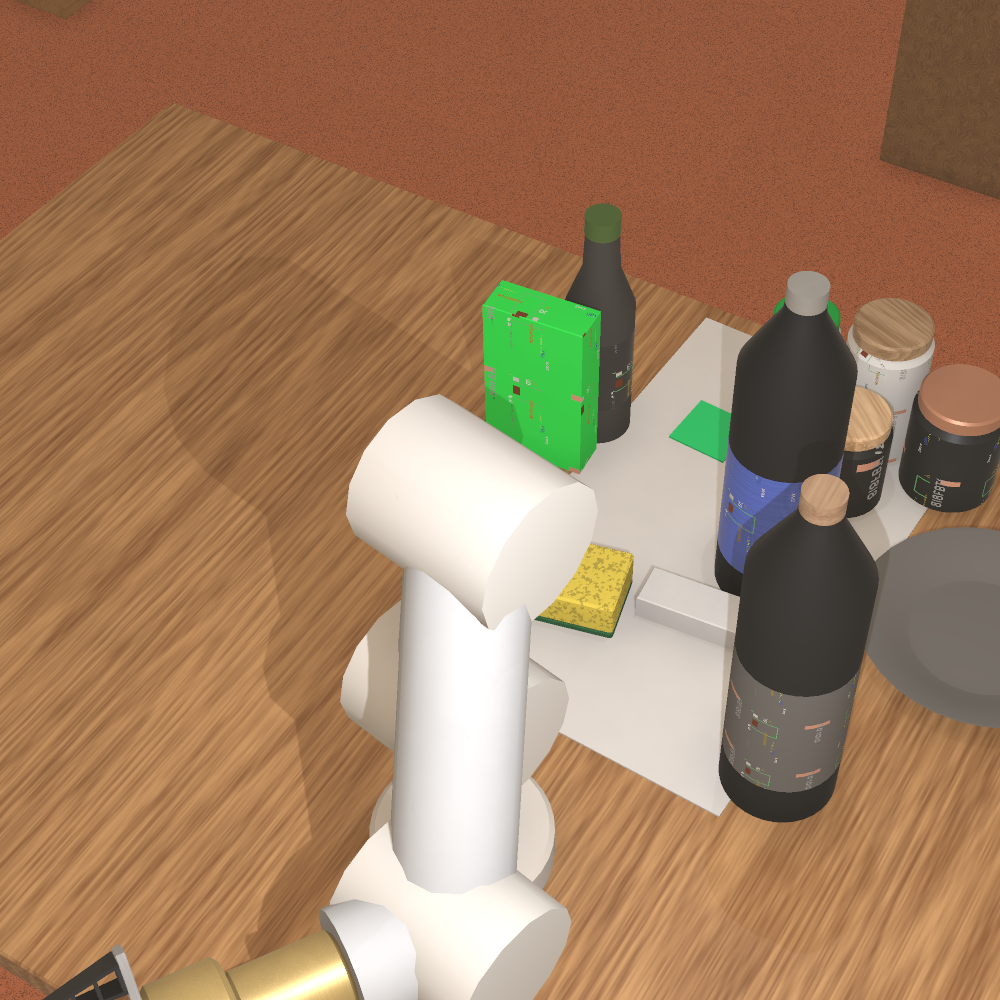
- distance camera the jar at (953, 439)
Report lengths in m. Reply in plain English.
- It's about 1.5 m away.
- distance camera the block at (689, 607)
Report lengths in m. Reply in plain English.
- It's about 1.4 m away.
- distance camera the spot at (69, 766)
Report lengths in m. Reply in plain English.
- It's about 1.4 m away.
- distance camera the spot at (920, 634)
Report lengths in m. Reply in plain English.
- It's about 1.4 m away.
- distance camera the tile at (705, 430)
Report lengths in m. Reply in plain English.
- It's about 1.6 m away.
